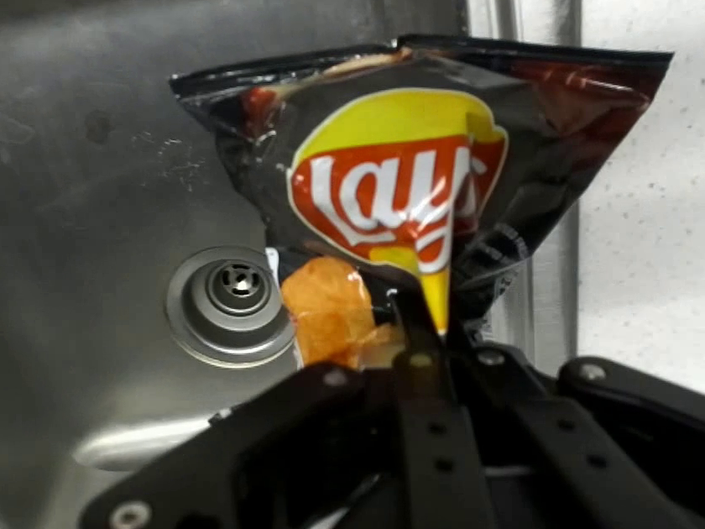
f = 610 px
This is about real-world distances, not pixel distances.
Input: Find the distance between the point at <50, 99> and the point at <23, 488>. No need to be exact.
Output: 29 cm.
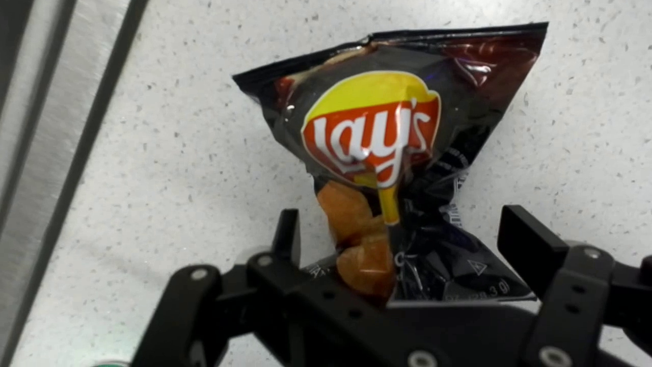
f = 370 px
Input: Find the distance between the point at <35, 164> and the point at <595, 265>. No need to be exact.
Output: 26 cm.
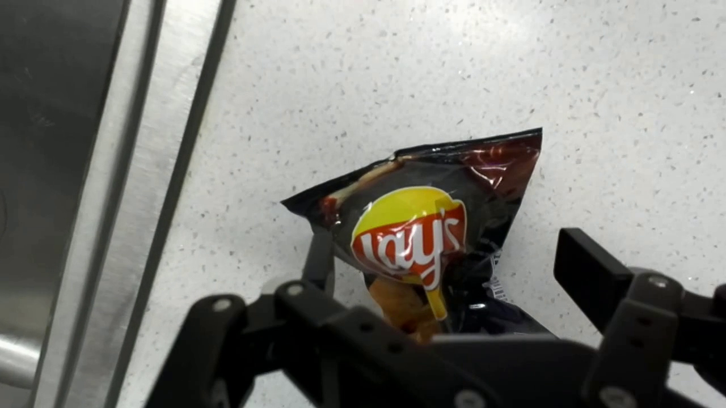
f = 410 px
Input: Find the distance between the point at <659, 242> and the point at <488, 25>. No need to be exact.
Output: 17 cm.
